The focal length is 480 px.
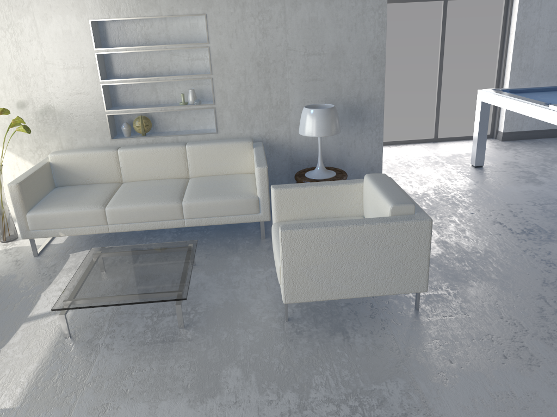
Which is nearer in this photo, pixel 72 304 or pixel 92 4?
pixel 72 304

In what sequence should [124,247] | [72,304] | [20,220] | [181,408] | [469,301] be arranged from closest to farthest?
[181,408], [72,304], [469,301], [124,247], [20,220]

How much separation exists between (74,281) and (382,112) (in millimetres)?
2891

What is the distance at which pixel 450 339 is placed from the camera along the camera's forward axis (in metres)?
2.51

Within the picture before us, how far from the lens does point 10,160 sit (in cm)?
422

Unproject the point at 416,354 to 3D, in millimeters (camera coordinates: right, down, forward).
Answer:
(690, 730, 2412)

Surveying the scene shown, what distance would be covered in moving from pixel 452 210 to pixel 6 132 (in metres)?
3.69

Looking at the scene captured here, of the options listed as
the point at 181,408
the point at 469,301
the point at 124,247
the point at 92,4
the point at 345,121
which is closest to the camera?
the point at 181,408

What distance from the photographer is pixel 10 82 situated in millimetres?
3990

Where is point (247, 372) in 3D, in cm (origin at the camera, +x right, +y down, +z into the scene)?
(-15, 80, 235)

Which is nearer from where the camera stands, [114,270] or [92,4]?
[114,270]

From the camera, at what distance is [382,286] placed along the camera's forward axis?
2.62m

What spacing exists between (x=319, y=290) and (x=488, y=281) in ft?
3.87

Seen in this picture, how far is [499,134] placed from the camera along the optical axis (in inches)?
247

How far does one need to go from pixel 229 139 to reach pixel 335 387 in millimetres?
2522

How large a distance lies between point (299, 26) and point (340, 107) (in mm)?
775

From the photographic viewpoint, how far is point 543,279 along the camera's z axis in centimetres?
301

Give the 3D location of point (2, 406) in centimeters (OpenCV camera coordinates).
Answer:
(-126, 91, 221)

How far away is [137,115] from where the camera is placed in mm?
4376

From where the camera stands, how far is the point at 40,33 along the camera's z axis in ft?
12.7

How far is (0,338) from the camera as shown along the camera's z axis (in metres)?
2.71

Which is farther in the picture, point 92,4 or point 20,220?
point 92,4

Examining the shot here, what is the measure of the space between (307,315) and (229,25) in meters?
2.50
